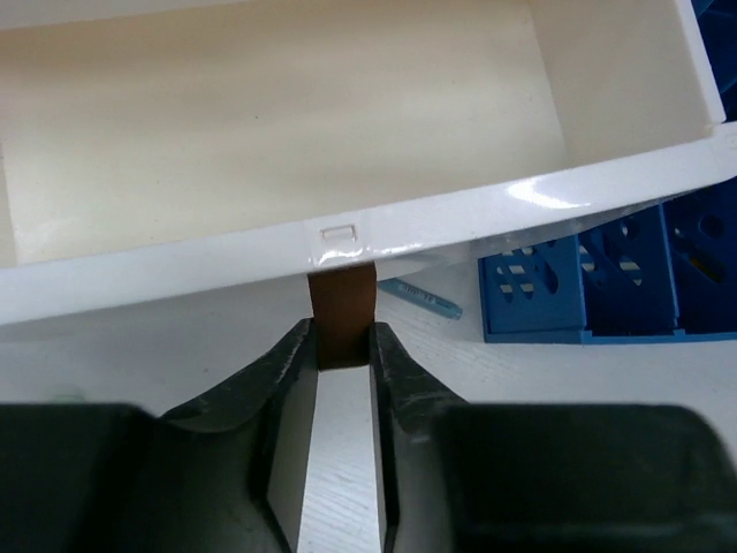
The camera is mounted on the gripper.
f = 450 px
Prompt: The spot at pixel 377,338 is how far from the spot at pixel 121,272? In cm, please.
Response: The spot at pixel 121,272 and the spot at pixel 377,338 sit about 6.7 cm from each other.

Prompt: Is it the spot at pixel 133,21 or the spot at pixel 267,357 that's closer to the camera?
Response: Out of the spot at pixel 133,21 and the spot at pixel 267,357, closest to the camera is the spot at pixel 267,357.

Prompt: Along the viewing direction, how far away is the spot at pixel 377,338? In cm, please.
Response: The estimated depth of the spot at pixel 377,338 from the camera is 12.5 cm.

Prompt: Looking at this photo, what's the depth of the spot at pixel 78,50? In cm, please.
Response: The z-distance from the camera to the spot at pixel 78,50 is 17.9 cm.

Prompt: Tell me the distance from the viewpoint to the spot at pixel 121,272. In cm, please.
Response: From the lens, the spot at pixel 121,272 is about 10.8 cm away.

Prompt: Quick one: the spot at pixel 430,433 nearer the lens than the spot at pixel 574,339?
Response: Yes.

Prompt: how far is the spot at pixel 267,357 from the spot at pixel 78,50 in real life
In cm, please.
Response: The spot at pixel 267,357 lies at a distance from the spot at pixel 78,50 of about 16.0 cm.

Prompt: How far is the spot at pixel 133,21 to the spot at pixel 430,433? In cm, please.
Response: The Euclidean distance from the spot at pixel 133,21 to the spot at pixel 430,433 measures 20.8 cm.

